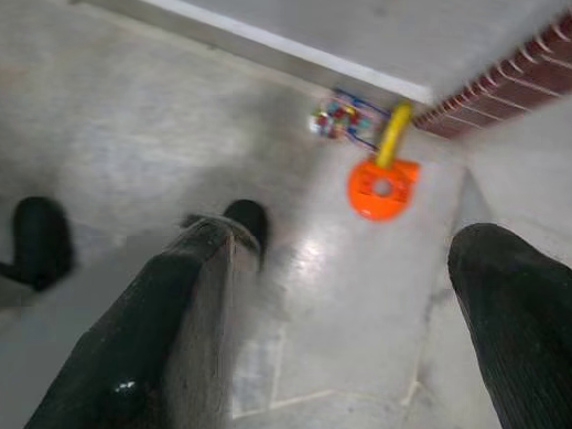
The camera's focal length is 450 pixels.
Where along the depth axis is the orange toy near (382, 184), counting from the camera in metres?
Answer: In this image, the depth of the orange toy near (382, 184) is roughly 0.608 m.
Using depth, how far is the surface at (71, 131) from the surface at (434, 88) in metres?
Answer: The distance from the surface at (71, 131) to the surface at (434, 88) is 0.494 m.
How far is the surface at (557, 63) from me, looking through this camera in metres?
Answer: Looking through the camera, the surface at (557, 63) is about 0.317 m away.
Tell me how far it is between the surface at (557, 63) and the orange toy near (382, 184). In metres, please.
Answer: The orange toy near (382, 184) lies at a distance from the surface at (557, 63) of about 0.306 m.
